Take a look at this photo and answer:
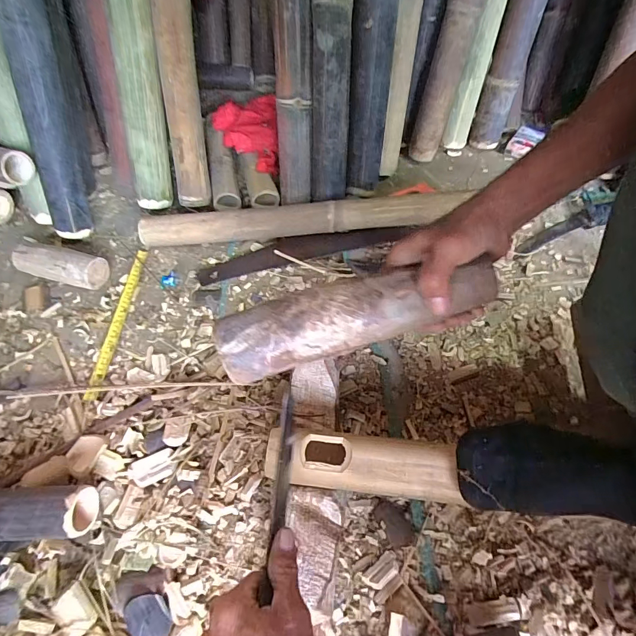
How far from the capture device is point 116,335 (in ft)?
2.116

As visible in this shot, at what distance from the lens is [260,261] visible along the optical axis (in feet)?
2.341

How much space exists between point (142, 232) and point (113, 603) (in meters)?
0.561

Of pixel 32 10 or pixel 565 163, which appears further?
pixel 32 10

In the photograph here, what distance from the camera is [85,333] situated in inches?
25.51

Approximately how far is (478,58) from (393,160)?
235 mm

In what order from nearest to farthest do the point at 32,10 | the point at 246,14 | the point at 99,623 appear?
1. the point at 99,623
2. the point at 32,10
3. the point at 246,14

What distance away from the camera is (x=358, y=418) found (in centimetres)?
56.6

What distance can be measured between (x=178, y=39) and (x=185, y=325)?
0.461m

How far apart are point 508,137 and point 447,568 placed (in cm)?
88.6

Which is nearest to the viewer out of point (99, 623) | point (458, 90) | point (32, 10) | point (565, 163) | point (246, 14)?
point (565, 163)

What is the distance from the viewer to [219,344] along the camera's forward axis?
324 millimetres

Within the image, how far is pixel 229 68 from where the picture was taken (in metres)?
0.999

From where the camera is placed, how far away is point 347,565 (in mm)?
471

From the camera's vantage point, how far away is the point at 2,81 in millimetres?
627

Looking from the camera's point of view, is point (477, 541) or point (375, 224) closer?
point (477, 541)

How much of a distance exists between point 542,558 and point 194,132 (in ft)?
2.697

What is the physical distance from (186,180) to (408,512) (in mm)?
669

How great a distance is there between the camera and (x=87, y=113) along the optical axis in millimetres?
776

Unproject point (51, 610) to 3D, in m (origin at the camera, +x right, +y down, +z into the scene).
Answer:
(-0.303, 0.333, 0.442)

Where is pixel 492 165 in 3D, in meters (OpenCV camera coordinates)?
(0.390, -0.342, 0.870)

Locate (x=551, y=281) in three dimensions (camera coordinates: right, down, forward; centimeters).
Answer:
(41.0, -6.4, 68.2)

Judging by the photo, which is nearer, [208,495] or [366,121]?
[208,495]
